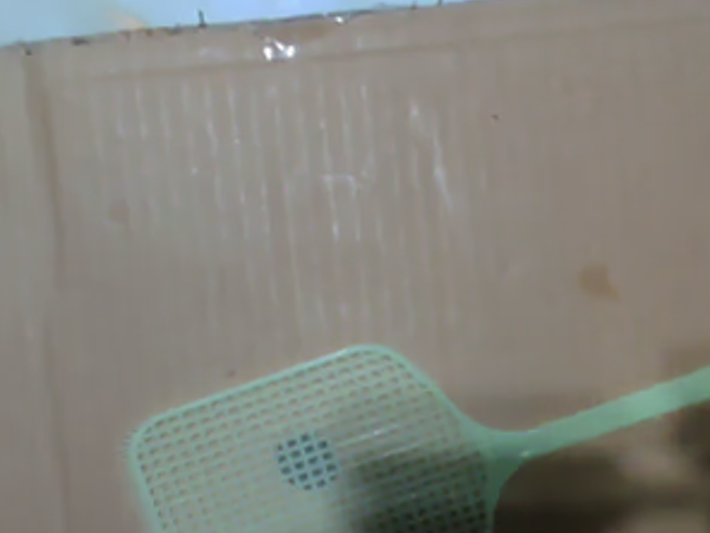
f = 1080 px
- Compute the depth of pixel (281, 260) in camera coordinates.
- 38.8 centimeters
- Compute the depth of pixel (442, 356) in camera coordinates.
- 38.9 centimeters
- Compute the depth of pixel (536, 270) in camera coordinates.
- 39.1 centimeters
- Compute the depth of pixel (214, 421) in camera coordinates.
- 38.3 centimeters
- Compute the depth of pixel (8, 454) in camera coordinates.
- 37.9 centimeters
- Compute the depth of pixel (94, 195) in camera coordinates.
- 38.5 centimeters
